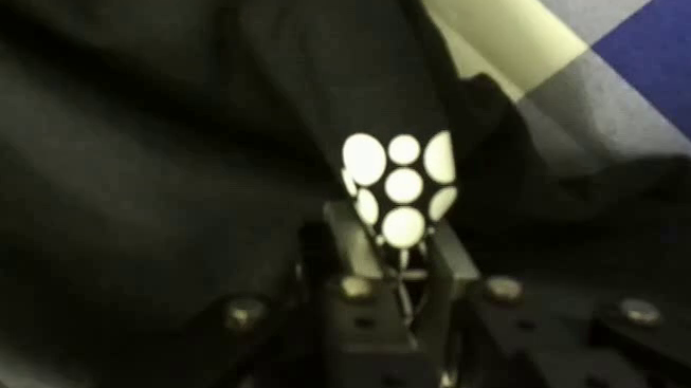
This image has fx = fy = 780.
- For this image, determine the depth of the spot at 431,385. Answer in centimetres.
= 10.1
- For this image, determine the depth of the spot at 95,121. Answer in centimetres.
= 16.9
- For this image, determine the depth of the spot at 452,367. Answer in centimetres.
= 14.7
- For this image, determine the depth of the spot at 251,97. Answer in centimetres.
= 17.5
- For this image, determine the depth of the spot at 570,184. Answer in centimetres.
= 18.2
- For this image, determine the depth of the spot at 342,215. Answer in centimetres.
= 15.9
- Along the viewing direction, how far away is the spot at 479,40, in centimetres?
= 17.5
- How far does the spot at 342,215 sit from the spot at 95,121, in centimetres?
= 6.0
